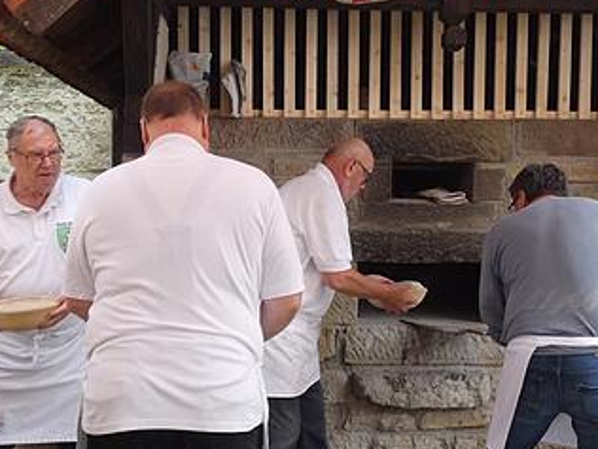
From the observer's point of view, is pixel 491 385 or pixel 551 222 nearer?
pixel 551 222

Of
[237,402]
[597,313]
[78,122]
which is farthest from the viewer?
[78,122]

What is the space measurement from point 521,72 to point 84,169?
15.8 feet

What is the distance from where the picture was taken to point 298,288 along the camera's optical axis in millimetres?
2608

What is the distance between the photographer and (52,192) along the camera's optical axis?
372 centimetres

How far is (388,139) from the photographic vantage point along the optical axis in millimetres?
4546

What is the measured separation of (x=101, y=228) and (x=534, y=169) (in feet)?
6.38

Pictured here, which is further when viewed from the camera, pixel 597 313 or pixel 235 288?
pixel 597 313

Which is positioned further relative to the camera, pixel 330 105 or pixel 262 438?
pixel 330 105

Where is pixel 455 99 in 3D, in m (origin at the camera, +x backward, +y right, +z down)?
(-4.24, 0.72, -0.58)

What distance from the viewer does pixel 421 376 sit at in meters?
4.54

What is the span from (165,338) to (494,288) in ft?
5.80

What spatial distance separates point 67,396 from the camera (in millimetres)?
3657

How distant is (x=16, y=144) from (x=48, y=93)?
4.64m

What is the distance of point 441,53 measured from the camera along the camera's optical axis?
4.28 m

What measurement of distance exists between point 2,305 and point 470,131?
249cm

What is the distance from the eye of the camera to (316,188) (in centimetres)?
371

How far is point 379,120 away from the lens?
447 centimetres

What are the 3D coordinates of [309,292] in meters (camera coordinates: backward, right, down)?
(-3.75, 0.04, 0.29)

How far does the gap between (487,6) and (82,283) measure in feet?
7.93

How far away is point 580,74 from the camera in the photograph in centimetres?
433

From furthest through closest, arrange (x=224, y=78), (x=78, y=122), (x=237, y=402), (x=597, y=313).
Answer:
(x=78, y=122), (x=224, y=78), (x=597, y=313), (x=237, y=402)

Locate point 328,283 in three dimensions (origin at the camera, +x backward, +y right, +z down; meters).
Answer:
(-3.72, 0.12, 0.24)
